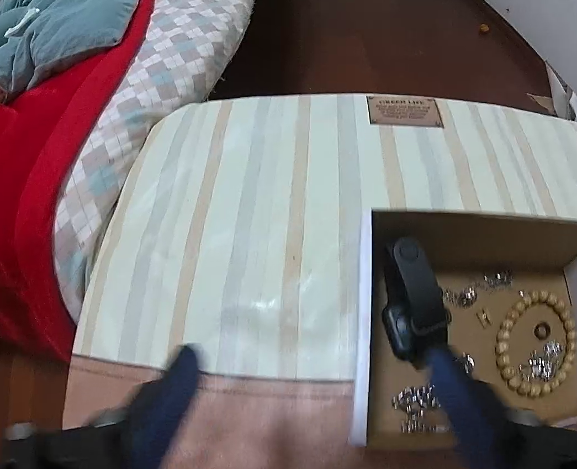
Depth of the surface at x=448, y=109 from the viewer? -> about 31.2 cm
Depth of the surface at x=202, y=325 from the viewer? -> about 23.4 cm
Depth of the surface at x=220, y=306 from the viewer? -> about 24.0 cm
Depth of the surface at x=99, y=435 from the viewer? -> about 6.4 cm
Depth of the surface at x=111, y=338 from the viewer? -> about 23.7 cm
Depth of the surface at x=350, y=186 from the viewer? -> about 27.7 cm
